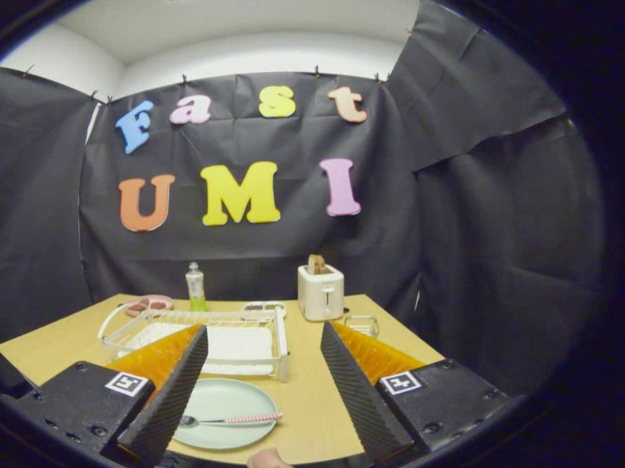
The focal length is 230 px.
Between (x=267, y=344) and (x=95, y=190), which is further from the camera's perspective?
(x=95, y=190)

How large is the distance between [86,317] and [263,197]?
934 millimetres

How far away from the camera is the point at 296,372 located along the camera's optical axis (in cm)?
39.5

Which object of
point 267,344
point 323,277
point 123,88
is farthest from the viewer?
point 123,88

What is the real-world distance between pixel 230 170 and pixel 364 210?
665mm

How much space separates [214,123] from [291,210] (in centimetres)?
64.4

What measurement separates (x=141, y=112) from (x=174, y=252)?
3.120ft

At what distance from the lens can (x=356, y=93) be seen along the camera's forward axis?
43.34 inches

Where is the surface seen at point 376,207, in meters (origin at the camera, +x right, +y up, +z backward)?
(0.317, 0.145, -1.099)

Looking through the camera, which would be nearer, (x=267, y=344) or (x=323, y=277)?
(x=267, y=344)

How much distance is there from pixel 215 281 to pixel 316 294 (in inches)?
20.28

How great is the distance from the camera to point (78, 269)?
0.660 metres

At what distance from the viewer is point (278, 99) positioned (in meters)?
1.026

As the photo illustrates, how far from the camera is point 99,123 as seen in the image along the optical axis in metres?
0.736

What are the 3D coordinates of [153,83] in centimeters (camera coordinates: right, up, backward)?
(-91.4, 112.5, -86.4)

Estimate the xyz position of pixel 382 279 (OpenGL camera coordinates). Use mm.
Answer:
(355, -252, -1090)

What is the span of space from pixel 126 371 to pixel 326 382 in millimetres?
413

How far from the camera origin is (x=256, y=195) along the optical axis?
0.995 metres

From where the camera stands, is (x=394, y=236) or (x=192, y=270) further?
(x=394, y=236)

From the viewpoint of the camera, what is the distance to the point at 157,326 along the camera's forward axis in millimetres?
510

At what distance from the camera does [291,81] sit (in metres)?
1.042

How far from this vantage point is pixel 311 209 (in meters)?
1.032

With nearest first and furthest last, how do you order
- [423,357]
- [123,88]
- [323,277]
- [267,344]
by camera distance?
[423,357]
[267,344]
[323,277]
[123,88]
